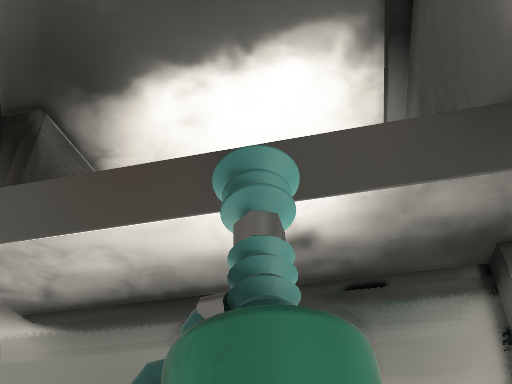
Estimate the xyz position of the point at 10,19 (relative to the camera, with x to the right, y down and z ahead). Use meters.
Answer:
(-0.340, -0.239, 0.605)

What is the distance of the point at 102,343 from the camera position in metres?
0.434

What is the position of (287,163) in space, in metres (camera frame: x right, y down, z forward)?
(0.009, -0.008, 0.119)

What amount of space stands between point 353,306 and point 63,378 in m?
0.292

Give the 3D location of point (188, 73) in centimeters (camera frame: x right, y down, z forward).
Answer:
(-10.6, -18.6, 68.6)

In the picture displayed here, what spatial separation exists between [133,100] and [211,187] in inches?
18.05

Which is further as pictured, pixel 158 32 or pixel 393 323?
pixel 158 32

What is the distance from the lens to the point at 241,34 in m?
0.631

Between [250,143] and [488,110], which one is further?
[250,143]

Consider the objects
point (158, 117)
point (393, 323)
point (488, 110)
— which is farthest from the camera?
point (158, 117)

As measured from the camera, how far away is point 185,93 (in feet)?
2.358

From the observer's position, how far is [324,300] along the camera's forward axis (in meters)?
0.405

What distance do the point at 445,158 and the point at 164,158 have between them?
2.081 feet

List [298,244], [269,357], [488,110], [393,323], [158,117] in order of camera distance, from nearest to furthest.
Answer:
[269,357], [488,110], [298,244], [393,323], [158,117]

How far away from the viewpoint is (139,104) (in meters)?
0.736

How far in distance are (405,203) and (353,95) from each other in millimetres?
454

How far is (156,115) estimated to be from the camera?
758mm

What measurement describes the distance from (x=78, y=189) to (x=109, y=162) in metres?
0.519

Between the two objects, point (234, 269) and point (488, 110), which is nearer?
point (234, 269)

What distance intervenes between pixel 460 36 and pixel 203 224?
295 millimetres

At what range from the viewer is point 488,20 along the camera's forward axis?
338mm

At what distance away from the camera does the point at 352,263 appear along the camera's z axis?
38.8 cm

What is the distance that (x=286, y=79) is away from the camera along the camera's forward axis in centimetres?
69.9
